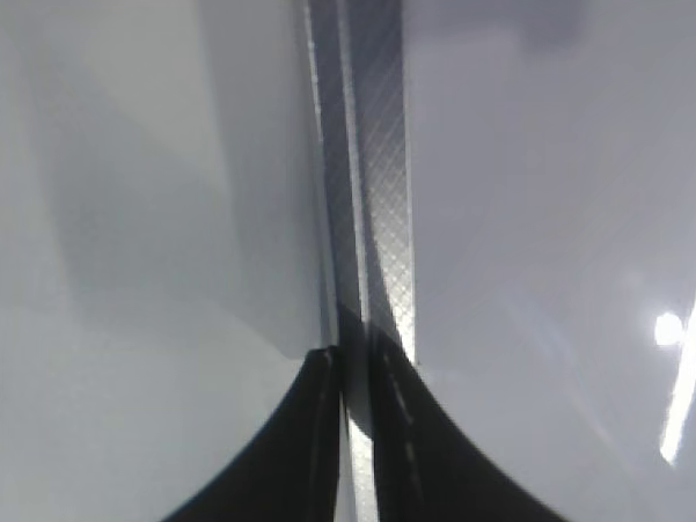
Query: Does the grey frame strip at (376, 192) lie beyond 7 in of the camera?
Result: no
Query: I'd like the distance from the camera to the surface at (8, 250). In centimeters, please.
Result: It's 10.0 cm away.
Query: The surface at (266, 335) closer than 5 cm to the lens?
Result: no
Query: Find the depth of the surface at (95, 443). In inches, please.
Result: 4.7 in or so.
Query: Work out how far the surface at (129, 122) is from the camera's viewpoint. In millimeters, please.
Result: It's 93 mm away.
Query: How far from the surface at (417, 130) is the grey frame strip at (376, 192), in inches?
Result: It's about 0.5 in.
